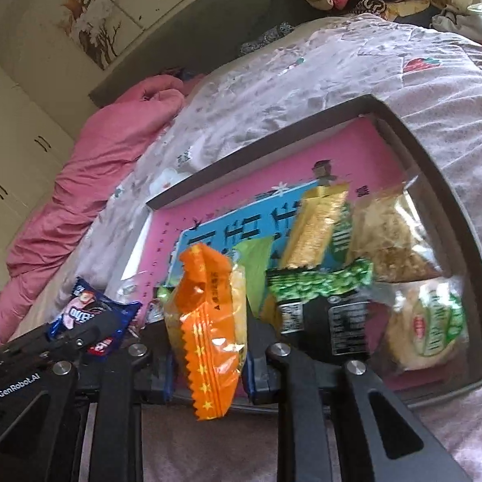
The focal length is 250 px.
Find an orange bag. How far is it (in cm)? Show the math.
Position in the image: (206, 307)
Opposite edges: (168, 332), (246, 331)
Span in the image = √((246 - 168)² + (332 - 331)²) = 78 px
Physical span ≈ 2.5 cm
Depth = focal length · physical span / span in the image = 250 · 2.5 / 78 = 8.0 cm
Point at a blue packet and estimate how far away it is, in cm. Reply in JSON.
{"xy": [88, 302], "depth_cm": 18.9}
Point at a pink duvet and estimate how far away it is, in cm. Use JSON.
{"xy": [118, 134], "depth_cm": 71.4}
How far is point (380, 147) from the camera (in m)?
0.153
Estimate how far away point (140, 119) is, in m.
0.750
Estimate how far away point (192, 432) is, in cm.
12.4
